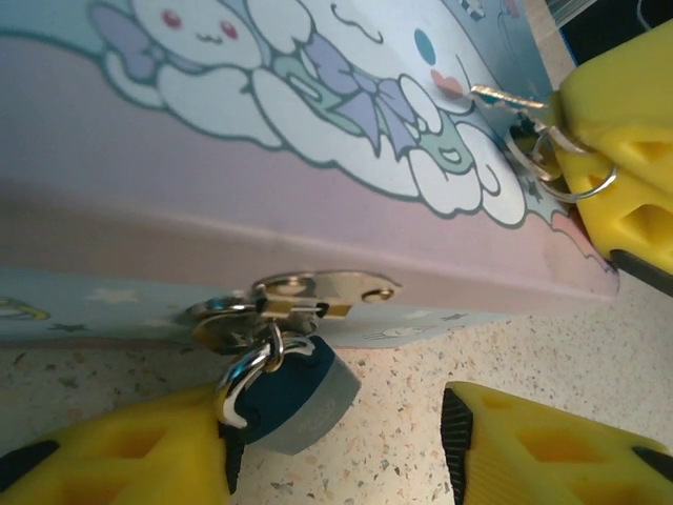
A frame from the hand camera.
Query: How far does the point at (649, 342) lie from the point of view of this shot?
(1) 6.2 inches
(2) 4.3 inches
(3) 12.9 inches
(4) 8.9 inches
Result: 3
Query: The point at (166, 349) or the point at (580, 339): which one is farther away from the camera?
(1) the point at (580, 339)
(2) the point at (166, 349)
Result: 1
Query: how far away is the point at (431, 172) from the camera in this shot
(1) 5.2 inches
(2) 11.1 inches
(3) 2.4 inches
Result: 3
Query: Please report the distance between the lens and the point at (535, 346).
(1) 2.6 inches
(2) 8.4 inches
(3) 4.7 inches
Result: 2
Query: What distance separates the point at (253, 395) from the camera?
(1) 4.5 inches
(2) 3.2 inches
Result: 2
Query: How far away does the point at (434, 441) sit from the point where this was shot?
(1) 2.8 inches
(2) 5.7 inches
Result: 2
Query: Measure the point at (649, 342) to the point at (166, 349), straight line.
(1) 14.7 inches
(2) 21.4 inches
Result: 1
